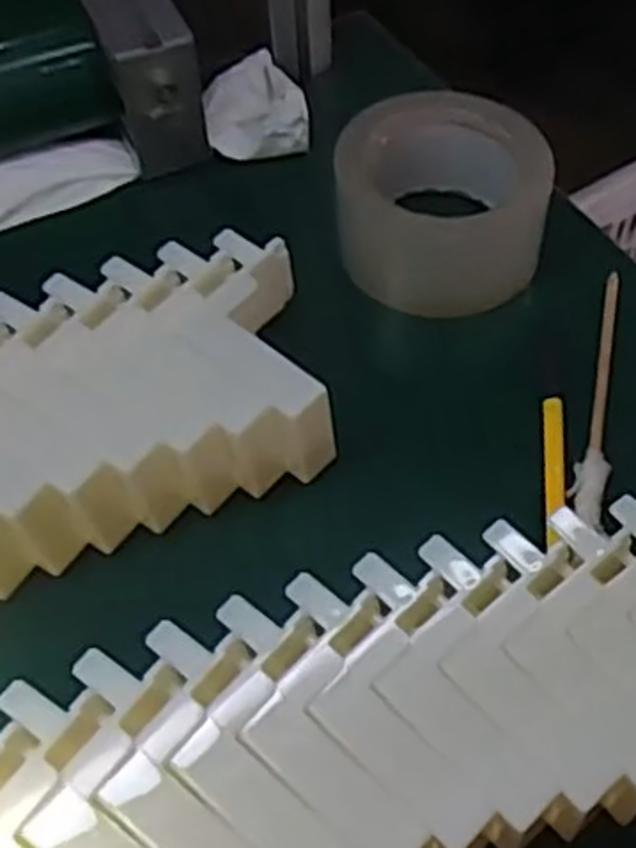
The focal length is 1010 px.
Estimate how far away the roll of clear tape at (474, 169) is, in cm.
53.4
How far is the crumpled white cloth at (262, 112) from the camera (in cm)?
58.0
